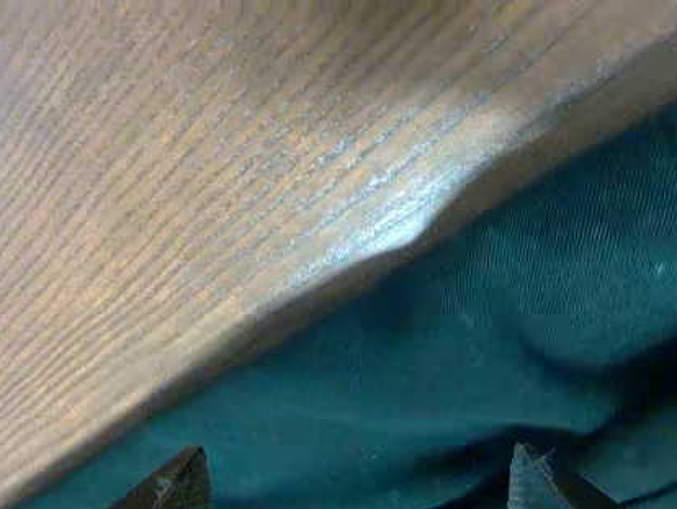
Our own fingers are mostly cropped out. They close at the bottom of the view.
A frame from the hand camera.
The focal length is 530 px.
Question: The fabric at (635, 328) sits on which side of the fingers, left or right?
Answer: Right

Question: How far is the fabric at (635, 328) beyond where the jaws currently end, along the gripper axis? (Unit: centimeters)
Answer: About 6 centimetres

